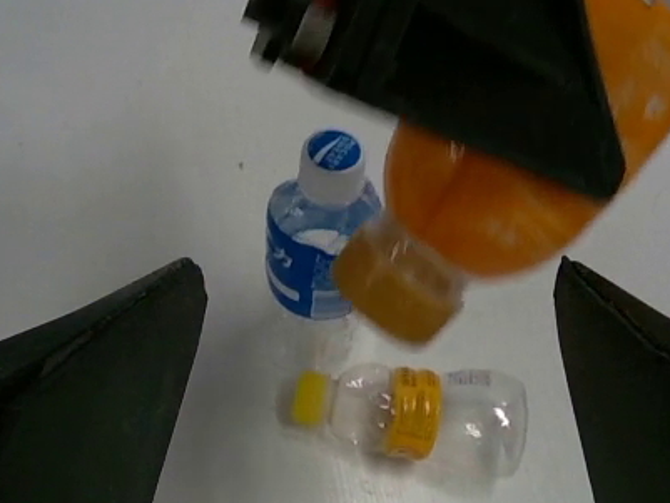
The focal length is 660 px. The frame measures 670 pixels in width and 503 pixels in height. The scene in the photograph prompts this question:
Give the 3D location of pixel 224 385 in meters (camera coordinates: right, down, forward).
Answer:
(-0.072, 0.088, 0.451)

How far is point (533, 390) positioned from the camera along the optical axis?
475mm

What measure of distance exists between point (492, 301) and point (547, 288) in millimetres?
51

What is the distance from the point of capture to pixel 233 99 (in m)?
0.575

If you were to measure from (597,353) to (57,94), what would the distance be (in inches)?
21.22

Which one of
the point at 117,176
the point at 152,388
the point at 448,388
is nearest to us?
the point at 152,388

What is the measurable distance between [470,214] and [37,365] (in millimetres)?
109

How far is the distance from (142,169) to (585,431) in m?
0.461

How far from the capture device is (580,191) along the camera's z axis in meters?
0.160

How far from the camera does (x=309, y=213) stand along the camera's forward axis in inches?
12.39

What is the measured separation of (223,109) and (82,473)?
494 millimetres

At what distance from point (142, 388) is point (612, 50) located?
0.129 metres

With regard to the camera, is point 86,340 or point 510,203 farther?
point 510,203

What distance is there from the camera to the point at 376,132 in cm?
57.6

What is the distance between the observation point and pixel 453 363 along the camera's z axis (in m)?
0.478

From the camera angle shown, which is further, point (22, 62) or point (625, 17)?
point (22, 62)

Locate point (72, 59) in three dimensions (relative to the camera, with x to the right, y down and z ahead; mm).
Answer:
(-224, -166, 575)

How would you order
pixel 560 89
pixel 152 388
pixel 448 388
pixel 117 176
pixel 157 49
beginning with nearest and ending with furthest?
pixel 152 388, pixel 560 89, pixel 448 388, pixel 117 176, pixel 157 49

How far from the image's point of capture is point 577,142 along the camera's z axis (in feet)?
0.507

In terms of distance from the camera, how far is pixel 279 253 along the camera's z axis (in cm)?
34.0

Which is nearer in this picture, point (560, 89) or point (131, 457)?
point (131, 457)

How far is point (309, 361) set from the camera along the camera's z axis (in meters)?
0.467

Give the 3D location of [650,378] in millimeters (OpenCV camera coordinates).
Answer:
(45, 18, 90)
